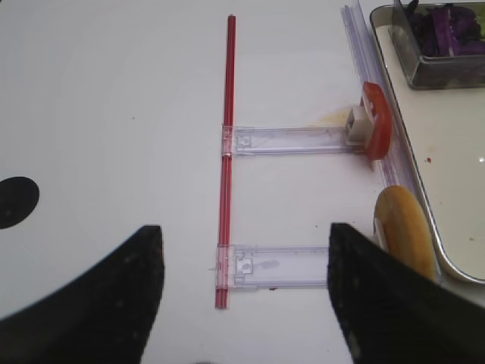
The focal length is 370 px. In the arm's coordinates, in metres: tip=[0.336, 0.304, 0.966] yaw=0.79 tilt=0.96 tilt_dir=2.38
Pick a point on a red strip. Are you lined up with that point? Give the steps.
Red strip: pixel (226, 174)
Going straight down, the gripper lands at: (249, 347)
Gap right in the picture ≈ -0.021 m
Gap up in the picture ≈ 0.162 m
Picture right, in the arm's axes = (cos(yaw), sin(yaw)) = (cos(0.79), sin(0.79)) = (0.704, 0.710)
Picture up, in the arm's axes = (-sin(yaw), cos(yaw)) = (-0.710, 0.704)
Move = gap right × picture right + gap up × picture up = -0.021 × (0.704, 0.710) + 0.162 × (-0.710, 0.704) = (-0.130, 0.099) m
Goal = tip + move = (0.336, 0.304) + (-0.130, 0.099) = (0.206, 0.403) m
Distance to move = √((-0.130)² + 0.099²) = 0.163 m
Lined up (within 0.02 m)? 0.163 ≥ 0.02, so no
